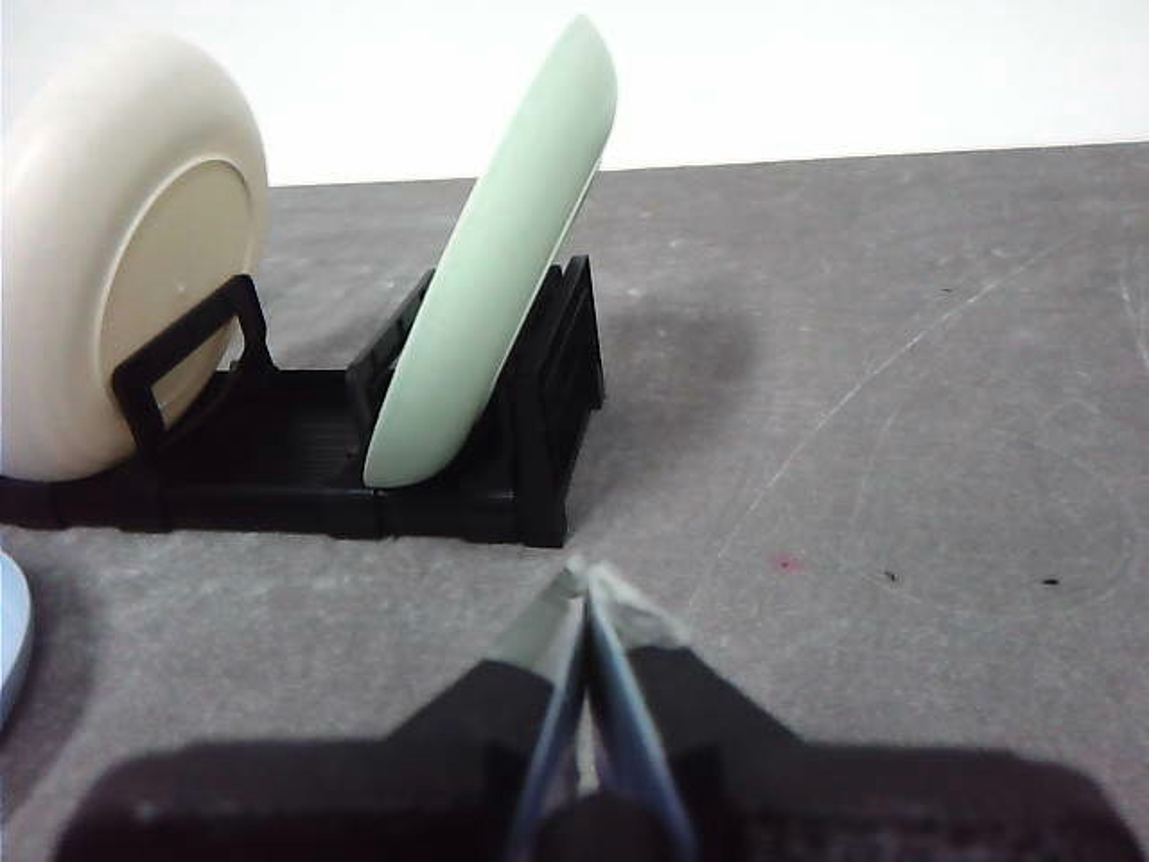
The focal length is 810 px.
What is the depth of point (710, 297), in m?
0.506
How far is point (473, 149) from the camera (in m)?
0.781
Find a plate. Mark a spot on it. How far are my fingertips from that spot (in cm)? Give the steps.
Where the fingertips would meet: at (588, 585), depth ~ 13.4 cm
Plate: at (521, 207), depth ~ 24.0 cm
Forward = object depth - fingertip depth = 24.0 - 13.4 = 10.6 cm
Right of the fingertips ~ -2.0 cm
Down from the fingertips ~ -9.2 cm
Distance = sqrt(forward**2 + right**2 + down**2) = sqrt(10.6**2 + (-2.0)**2 + (-9.2)**2) = 14.2 cm
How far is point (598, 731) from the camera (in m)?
0.113
